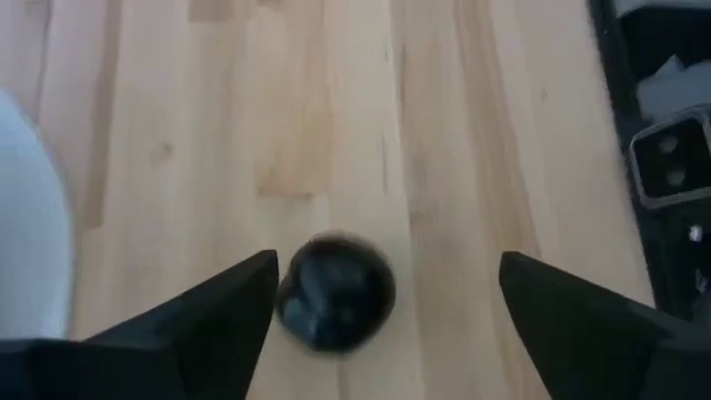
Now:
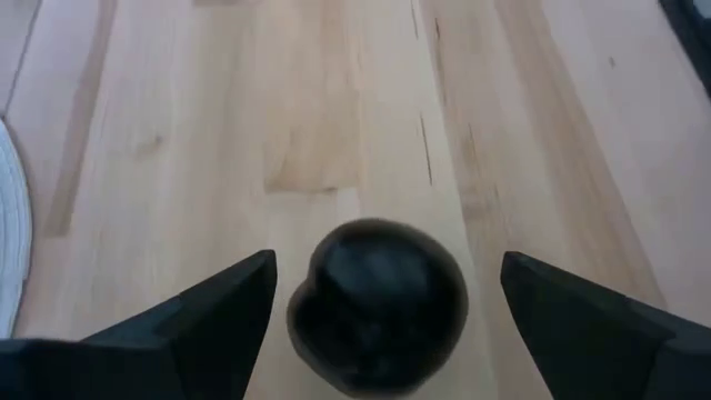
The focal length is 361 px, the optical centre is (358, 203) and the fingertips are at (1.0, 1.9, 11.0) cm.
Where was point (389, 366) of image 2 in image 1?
[336, 337]
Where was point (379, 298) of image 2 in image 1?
[332, 297]
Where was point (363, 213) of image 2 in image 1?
[332, 219]
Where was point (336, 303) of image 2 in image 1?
[304, 299]
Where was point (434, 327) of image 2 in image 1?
[367, 314]
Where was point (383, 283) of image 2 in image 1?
[335, 287]
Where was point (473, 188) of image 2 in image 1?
[419, 198]
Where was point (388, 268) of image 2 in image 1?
[339, 276]
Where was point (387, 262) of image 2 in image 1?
[339, 271]
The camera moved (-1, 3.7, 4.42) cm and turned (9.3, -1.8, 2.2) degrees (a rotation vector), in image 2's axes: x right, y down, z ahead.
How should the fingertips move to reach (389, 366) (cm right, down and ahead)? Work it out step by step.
Same point in image 1: (336, 337)
Lens distortion: small
With the camera's turn undone = (336, 337) rotated by (-9.3, 1.8, -2.2) degrees = (353, 409)
Disparity in y = 409 - 366 = 43 px
Pixels from centre = 409 - 203 = 206 px
Depth = (focal length · move down - pixels from centre · move ahead) / disparity = (361 · 3.7 - 206 · 4.42) / 43 = (1335.7 - 910.52) / 43 = 425.18 / 43 = 9.9 cm
Right of the camera = (x - centre x) · depth / focal length = (389 - 358) · 9.9 / 361 = 0.9 cm
Down from the camera = (y - centre y) · depth / focal length = (366 - 203) · 9.9 / 361 = 4.5 cm
Offset = (right, down, depth) - fingertips = (0.9, 4.5, 9.9) - (1.0, 1.9, 11.0) = (-0.1, 2.6, -1.1) cm
Between the fingers? no
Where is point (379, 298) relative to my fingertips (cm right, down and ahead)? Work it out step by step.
Same point in image 1: (332, 297)
Lens distortion: small
With the camera's turn undone = (332, 297) rotated by (-9.3, 1.8, -2.2) degrees = (347, 363)
Disparity in y = 363 - 298 = 65 px
Pixels from centre = 363 - 203 = 160 px
Depth = (focal length · move down - pixels from centre · move ahead) / disparity = (361 · 3.7 - 160 · 4.42) / 65 = (1335.7 - 707.2) / 65 = 628.5 / 65 = 9.7 cm
Right of the camera = (x - centre x) · depth / focal length = (379 - 358) · 9.7 / 361 = 0.6 cm
Down from the camera = (y - centre y) · depth / focal length = (298 - 203) · 9.7 / 361 = 2.6 cm
Offset = (right, down, depth) - fingertips = (0.6, 2.6, 9.7) - (1.0, 1.9, 11.0) = (-0.4, 0.7, -1.3) cm
Between the fingers? yes
